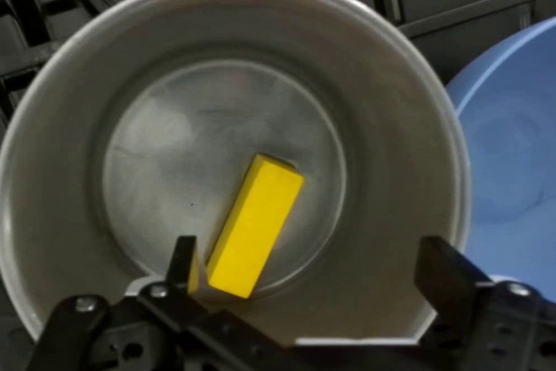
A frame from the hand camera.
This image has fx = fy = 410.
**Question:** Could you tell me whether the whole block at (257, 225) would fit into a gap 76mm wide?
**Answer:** Yes

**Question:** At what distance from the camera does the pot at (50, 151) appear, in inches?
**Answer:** ~7.1in

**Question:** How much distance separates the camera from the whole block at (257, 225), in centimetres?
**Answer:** ~23.3cm

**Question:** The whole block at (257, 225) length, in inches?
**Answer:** ~3.3in

